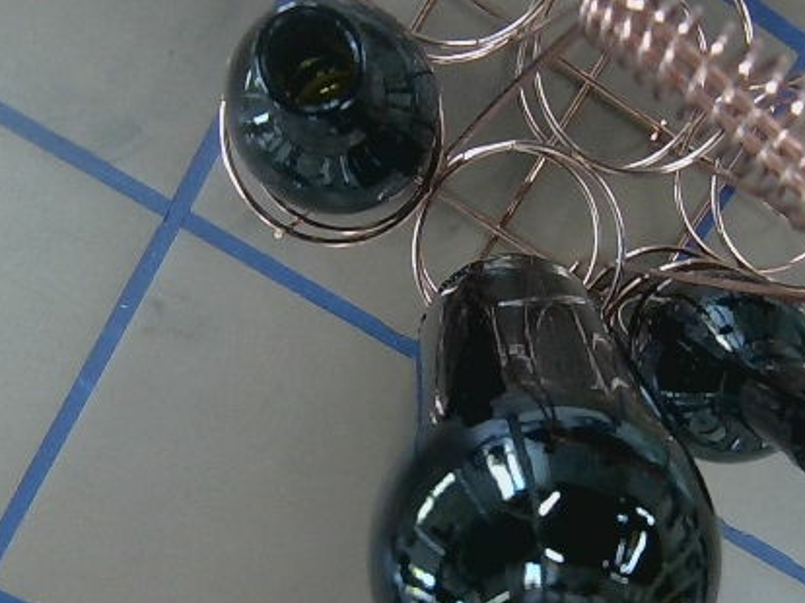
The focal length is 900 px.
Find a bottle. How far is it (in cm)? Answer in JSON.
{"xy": [331, 92], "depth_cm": 21.0}
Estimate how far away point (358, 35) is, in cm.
20.9
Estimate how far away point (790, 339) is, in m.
0.31
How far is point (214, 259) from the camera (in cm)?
46.2
